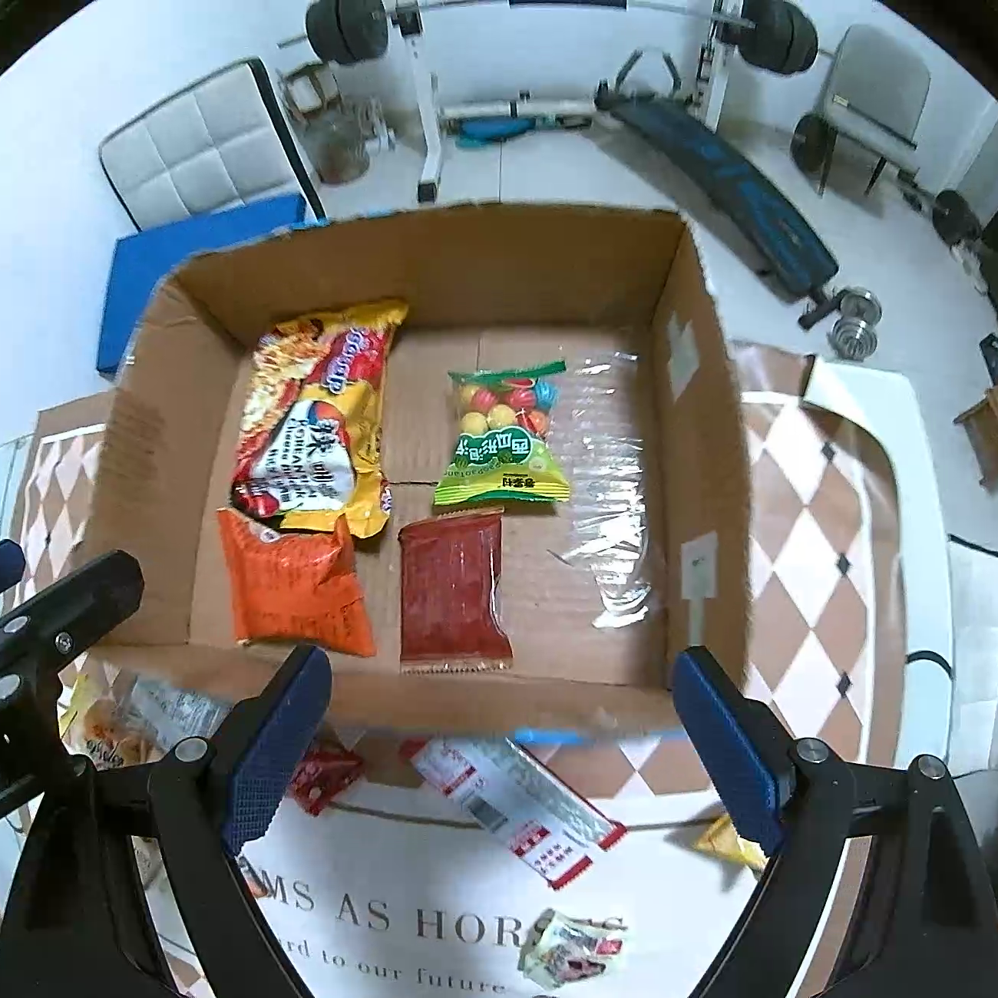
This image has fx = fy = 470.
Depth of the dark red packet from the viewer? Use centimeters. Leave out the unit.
25.5
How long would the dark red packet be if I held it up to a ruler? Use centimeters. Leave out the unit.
8.8
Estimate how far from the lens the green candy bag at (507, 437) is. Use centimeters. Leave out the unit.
24.6
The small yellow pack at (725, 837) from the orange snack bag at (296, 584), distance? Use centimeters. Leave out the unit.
27.6
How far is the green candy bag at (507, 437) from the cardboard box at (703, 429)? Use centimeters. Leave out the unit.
10.1
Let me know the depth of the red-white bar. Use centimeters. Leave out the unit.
24.5
